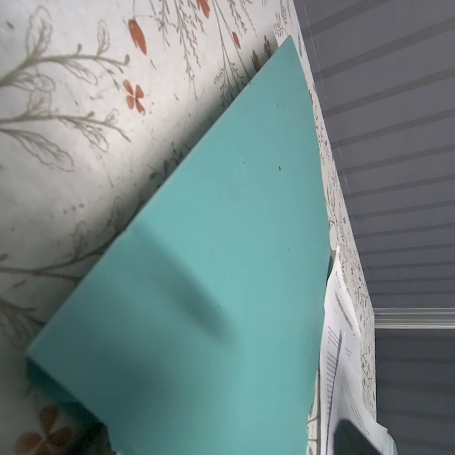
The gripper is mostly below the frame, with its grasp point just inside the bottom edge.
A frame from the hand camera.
- How much more forward travel do the fingers need to be level with the teal folder at pixel column 179, row 344? Round it. Spell it out.
- four centimetres
- For alignment with the teal folder at pixel column 179, row 344, is a rightward move of the end effector required?
- no
